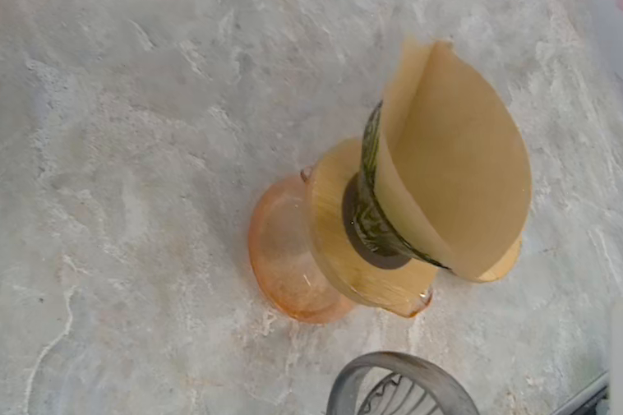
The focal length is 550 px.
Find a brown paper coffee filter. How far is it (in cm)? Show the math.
Location: (425, 141)
Opposite edges: (446, 266), (464, 61)
Apparent size = sqrt((464 - 446)**2 + (266 - 61)**2) = 206 px
True size ~ 10.0 cm
Depth = focal length * true size / apparent size = 550 * 10.0 / 206 = 26.7 cm
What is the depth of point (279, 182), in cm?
41.9
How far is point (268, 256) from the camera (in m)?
0.397
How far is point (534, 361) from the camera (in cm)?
51.4
